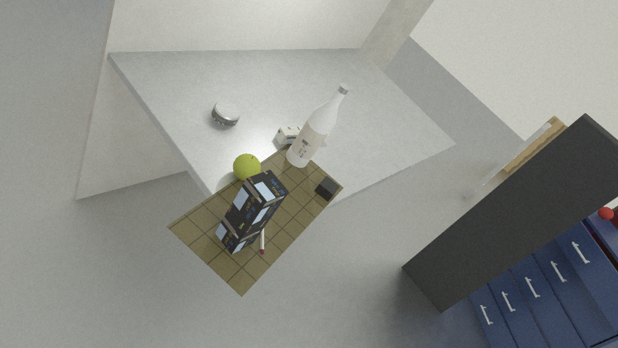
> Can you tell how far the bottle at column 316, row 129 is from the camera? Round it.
1.2 m.
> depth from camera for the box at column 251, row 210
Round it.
0.9 m.
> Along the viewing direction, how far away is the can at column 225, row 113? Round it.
1.2 m.
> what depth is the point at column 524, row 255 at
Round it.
1.9 m.
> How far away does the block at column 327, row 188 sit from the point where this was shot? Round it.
1.2 m.
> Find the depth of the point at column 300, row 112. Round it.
1.5 m.
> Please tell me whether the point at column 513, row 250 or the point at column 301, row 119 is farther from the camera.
The point at column 513, row 250.
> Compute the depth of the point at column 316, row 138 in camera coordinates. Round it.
1.2 m.
